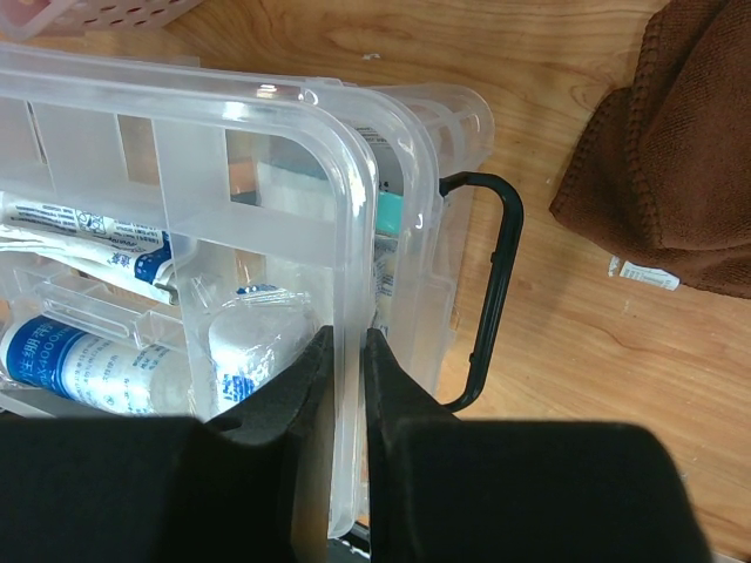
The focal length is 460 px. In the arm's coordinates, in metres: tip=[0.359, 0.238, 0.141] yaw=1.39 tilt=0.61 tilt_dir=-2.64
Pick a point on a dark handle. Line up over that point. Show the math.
Dark handle: at (484, 358)
Where the gripper would land: (450, 233)
Offset right in the picture ≈ 0.035 m
Offset up in the picture ≈ -0.032 m
Picture right, in the arm's axes = (cos(yaw), sin(yaw)) = (cos(1.39), sin(1.39)) = (0.180, 0.984)
Picture up, in the arm's axes = (-sin(yaw), cos(yaw)) = (-0.984, 0.180)
Move = offset right · picture right + offset up · picture up = 0.035 · (0.180, 0.984) + (-0.032) · (-0.984, 0.180) = (0.038, 0.029) m
New position = tip + move = (0.359, 0.238) + (0.038, 0.029) = (0.397, 0.267) m
Length of the move = √(0.038² + 0.029²) = 0.048 m
Already lined up (within 0.02 m)? 0.048 ≥ 0.02, so no
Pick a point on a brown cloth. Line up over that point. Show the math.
Brown cloth: at (655, 188)
Where the gripper would land: (450, 233)
Offset right in the picture ≈ 0.087 m
Offset up in the picture ≈ 0.040 m
Picture right, in the arm's axes = (cos(yaw), sin(yaw)) = (cos(1.39), sin(1.39)) = (0.180, 0.984)
Picture up, in the arm's axes = (-sin(yaw), cos(yaw)) = (-0.984, 0.180)
Move = offset right · picture right + offset up · picture up = 0.087 · (0.180, 0.984) + 0.040 · (-0.984, 0.180) = (-0.024, 0.093) m
New position = tip + move = (0.359, 0.238) + (-0.024, 0.093) = (0.335, 0.331) m
Length of the move = √((-0.024)² + 0.093²) = 0.096 m
Already lined up (within 0.02 m)? 0.096 ≥ 0.02, so no
